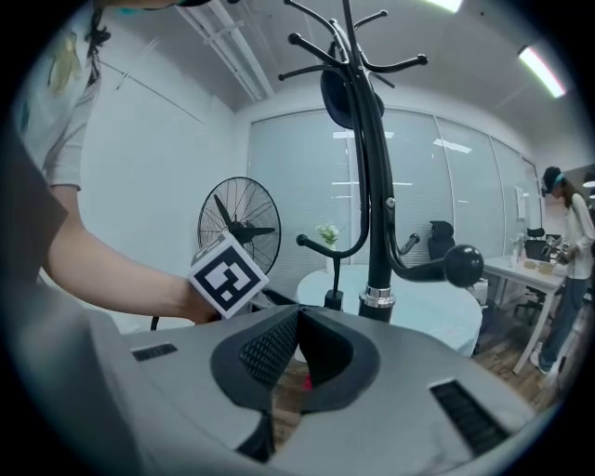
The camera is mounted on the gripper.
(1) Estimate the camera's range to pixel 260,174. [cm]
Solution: around 141.1 centimeters
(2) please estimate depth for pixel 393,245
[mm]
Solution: around 143 millimeters
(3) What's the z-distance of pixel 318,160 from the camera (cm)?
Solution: around 126.0 centimeters
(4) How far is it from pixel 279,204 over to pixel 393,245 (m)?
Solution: around 1.303 meters
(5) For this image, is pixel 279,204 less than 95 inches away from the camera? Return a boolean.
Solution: true
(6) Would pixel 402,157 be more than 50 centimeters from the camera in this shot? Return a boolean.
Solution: true
